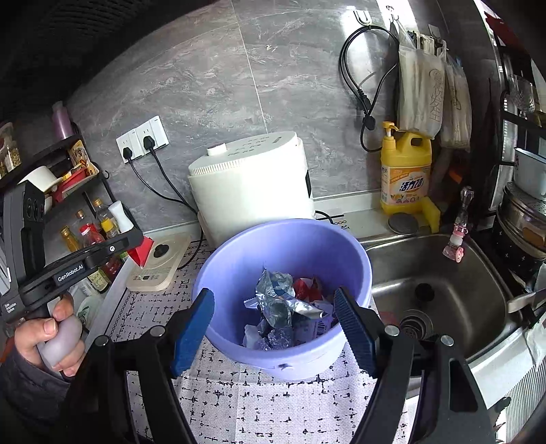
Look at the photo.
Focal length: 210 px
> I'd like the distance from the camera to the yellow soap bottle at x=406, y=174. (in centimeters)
41.1 centimeters
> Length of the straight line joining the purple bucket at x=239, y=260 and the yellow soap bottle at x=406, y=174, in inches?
16.6 inches
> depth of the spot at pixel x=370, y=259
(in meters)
0.445 meters
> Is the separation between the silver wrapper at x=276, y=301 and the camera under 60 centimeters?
Yep
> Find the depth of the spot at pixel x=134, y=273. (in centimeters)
50.5 centimeters
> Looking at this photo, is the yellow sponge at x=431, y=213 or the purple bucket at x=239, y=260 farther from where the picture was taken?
The yellow sponge
